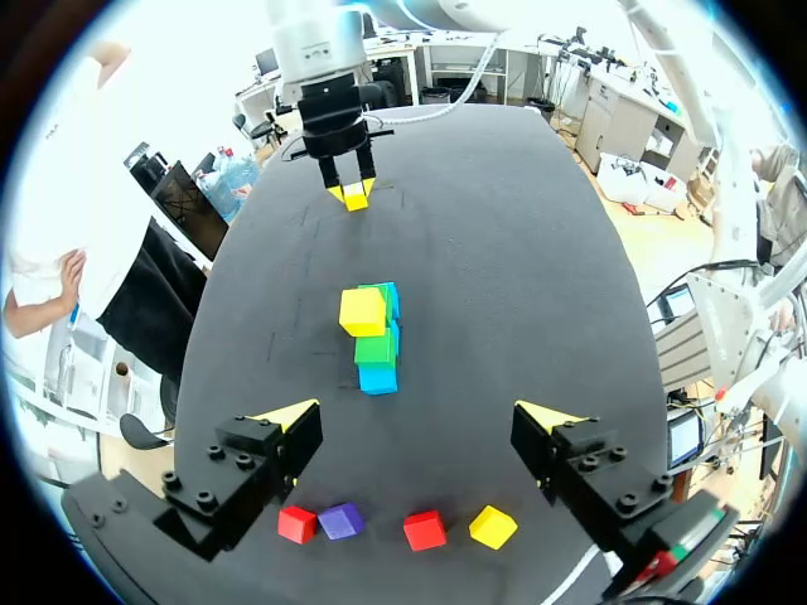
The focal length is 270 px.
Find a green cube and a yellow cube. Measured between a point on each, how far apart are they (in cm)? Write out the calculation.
Green cube: at (373, 349), depth ≈ 21.9 cm
Yellow cube: at (362, 311), depth ≈ 20.2 cm
Difference across the image ≈ 3.2 cm
Depth difference = 21.9 - 20.2 = 1.7 cm
Distance = √(difference across the image² + depth difference²) = √(3.2² + 1.7²) = 3.6 cm
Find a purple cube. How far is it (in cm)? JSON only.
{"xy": [341, 522], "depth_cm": 17.6}
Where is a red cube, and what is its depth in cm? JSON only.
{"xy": [424, 530], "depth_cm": 17.1}
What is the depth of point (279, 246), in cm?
36.6
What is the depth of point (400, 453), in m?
0.230
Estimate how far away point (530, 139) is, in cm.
44.5
